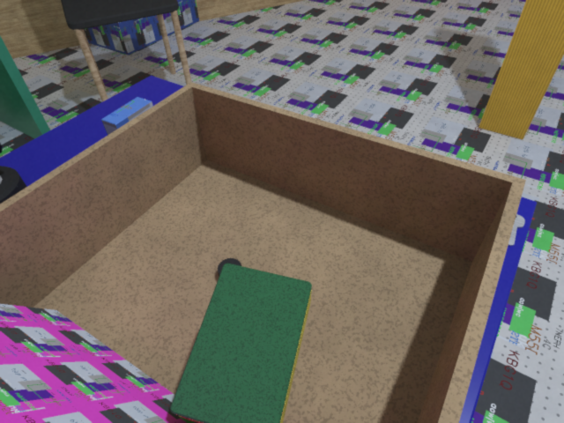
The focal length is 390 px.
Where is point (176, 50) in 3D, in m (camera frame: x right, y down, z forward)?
(-0.642, -0.981, 2.394)

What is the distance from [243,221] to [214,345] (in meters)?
0.228

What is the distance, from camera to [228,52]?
7.711 ft

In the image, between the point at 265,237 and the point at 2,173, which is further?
the point at 2,173

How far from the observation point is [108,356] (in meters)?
0.331

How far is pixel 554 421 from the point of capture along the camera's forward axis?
0.885 m

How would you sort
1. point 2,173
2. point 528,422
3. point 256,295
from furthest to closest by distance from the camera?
point 528,422
point 2,173
point 256,295

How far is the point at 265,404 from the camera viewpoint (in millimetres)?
258

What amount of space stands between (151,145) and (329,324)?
0.296 meters

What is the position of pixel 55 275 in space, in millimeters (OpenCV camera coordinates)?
(-246, 69, 425)

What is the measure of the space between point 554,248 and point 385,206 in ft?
3.524

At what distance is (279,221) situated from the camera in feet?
1.612

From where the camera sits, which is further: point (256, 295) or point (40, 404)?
point (256, 295)

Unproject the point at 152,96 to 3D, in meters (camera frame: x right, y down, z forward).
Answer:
(-0.241, -0.215, 0.734)

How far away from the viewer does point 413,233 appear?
0.457 metres

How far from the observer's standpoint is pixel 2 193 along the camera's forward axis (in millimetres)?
498

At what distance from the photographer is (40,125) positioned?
1.658 metres

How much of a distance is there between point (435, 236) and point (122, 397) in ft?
1.137

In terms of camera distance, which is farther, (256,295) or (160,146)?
(160,146)

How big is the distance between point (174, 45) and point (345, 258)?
240.2 centimetres

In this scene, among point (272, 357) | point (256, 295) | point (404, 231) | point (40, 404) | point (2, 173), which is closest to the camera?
point (40, 404)

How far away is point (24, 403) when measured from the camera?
8.28 inches

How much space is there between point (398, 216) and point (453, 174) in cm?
8.8
